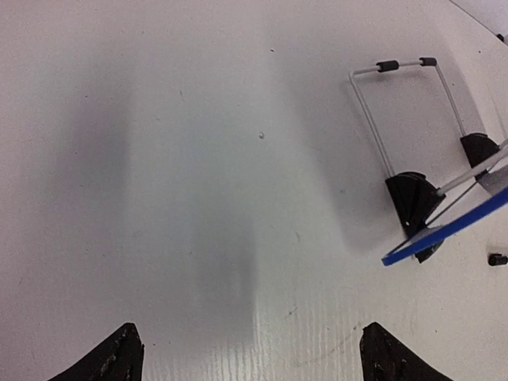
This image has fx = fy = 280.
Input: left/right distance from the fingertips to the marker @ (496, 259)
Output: Right 291 millimeters
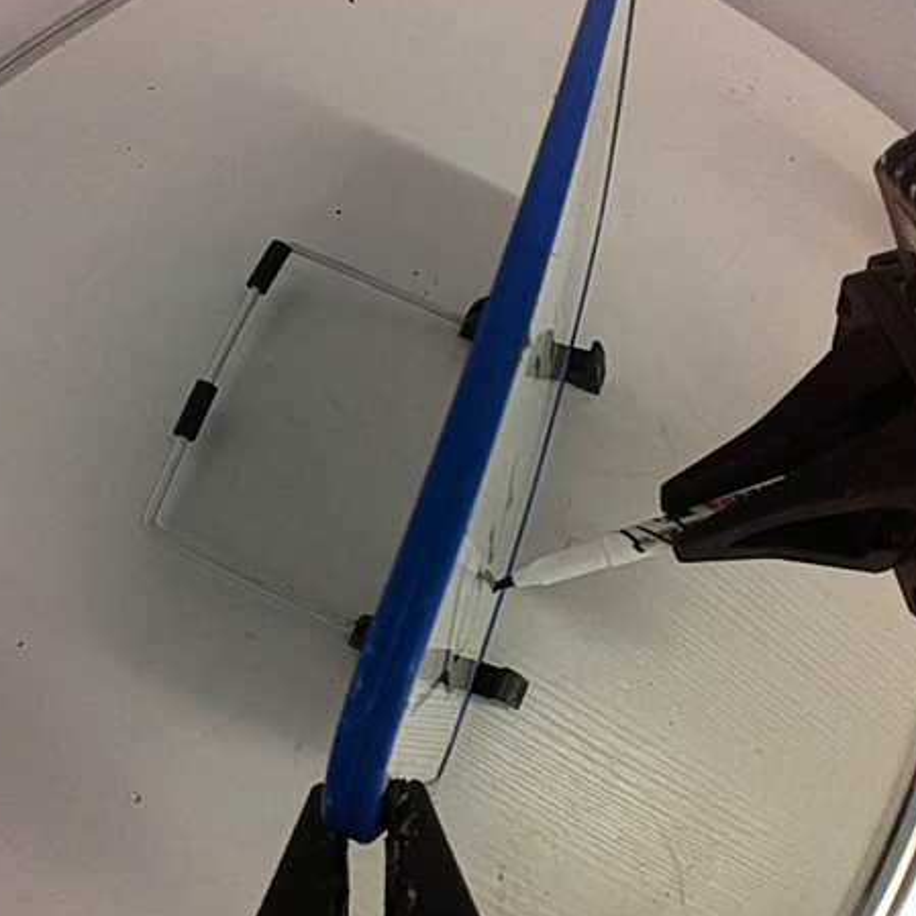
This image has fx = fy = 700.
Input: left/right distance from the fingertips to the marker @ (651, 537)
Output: Right 80 millimeters
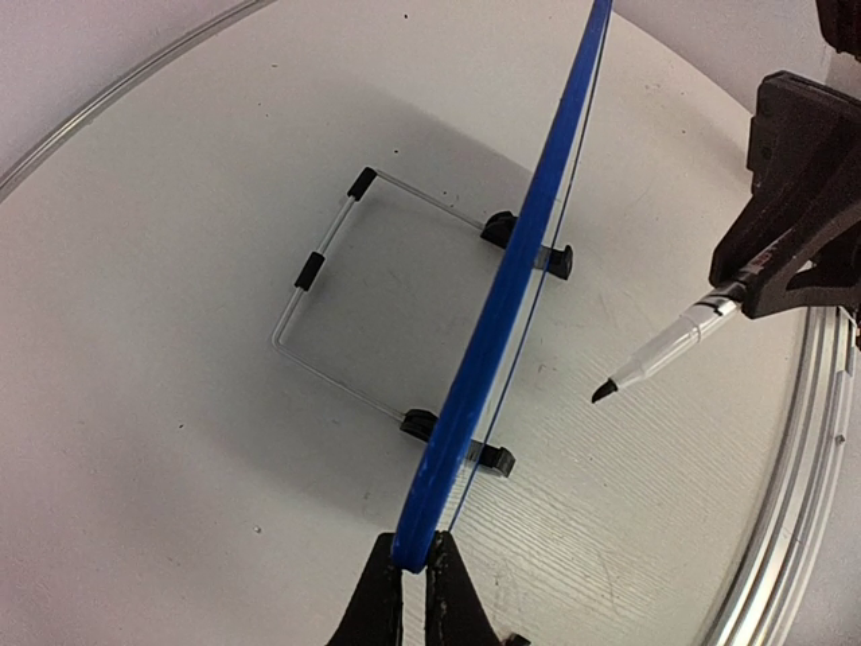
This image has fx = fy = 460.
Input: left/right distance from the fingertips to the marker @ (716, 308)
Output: Right 84 millimeters
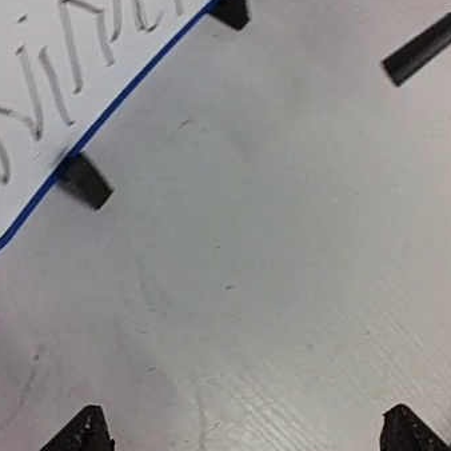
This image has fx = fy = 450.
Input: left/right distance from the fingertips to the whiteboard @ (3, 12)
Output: Left 84 millimeters
